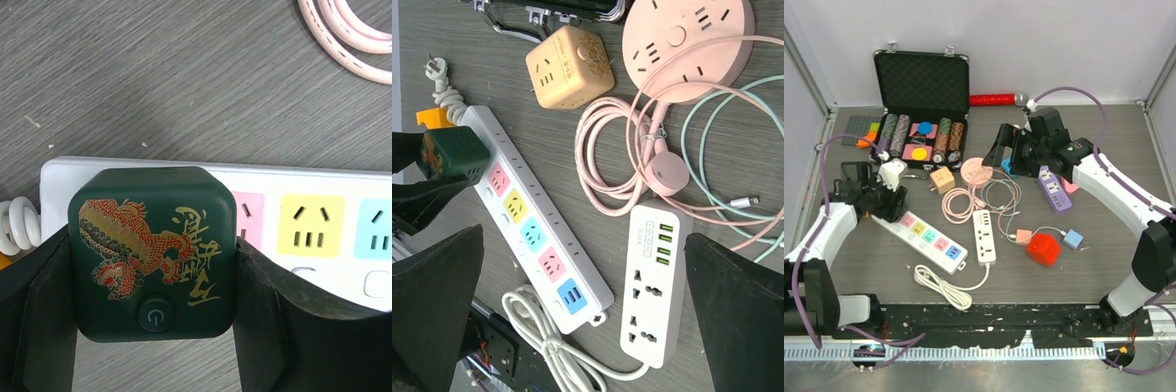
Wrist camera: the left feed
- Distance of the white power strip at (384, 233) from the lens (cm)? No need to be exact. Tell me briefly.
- The depth of the white power strip at (384, 233) is 19 cm.
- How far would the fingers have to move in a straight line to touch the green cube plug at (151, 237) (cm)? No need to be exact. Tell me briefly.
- Measured from the fingertips, the green cube plug at (151, 237) is 4 cm away.
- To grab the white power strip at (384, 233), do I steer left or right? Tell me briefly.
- To grasp the white power strip at (384, 233), the jaws have to slide right.
